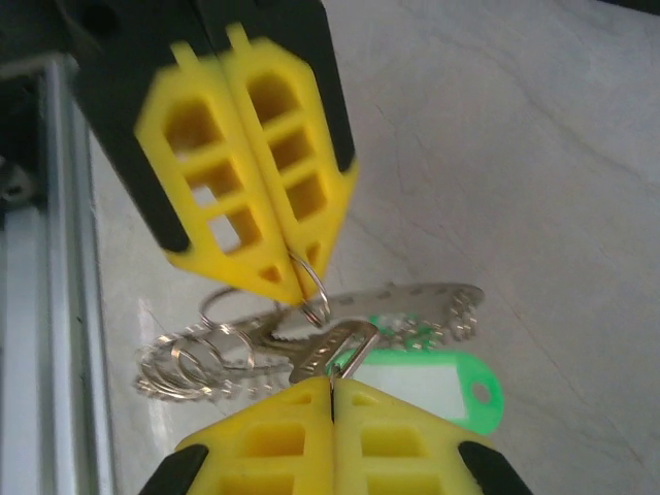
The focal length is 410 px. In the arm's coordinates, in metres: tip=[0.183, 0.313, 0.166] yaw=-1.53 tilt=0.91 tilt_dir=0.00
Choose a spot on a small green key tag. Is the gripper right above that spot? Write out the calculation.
Small green key tag: at (450, 384)
Spot straight below the gripper: (320, 428)
Error right in the picture ≈ 0.031 m
Error up in the picture ≈ 0.005 m
Picture right, in the arm's axes = (cos(yaw), sin(yaw)) = (cos(-1.53), sin(-1.53)) = (0.041, -0.999)
Picture up, in the arm's axes = (-sin(yaw), cos(yaw)) = (0.999, 0.041)
Move = error right × picture right + error up × picture up = 0.031 × (0.041, -0.999) + 0.005 × (0.999, 0.041) = (0.006, -0.031) m
New position = tip + move = (0.183, 0.313) + (0.006, -0.031) = (0.189, 0.282) m
Distance to move = √(0.006² + (-0.031)²) = 0.032 m
Lined up (within 0.02 m)? 0.032 ≥ 0.02, so no
